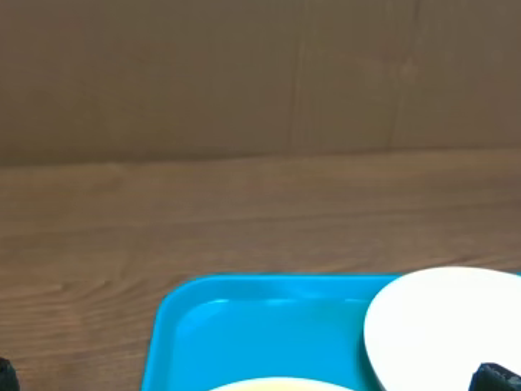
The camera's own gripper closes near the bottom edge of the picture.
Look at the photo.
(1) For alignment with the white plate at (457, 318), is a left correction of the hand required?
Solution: no
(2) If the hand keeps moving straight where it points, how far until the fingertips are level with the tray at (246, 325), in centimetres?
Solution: 20.1 cm
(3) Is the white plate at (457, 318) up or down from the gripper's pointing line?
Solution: down
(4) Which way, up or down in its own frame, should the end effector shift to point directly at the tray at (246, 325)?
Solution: down
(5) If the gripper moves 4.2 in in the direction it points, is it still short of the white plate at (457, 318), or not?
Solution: yes
